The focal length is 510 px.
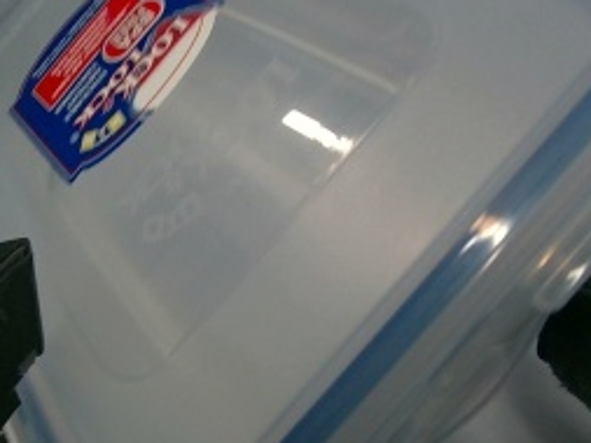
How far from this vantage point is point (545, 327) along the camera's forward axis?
0.09 metres

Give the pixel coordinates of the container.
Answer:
[309,183]

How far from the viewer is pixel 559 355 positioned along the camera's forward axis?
0.09 metres

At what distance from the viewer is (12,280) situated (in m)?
0.08

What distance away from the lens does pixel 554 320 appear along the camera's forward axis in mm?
89

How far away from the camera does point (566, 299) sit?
8.3 cm
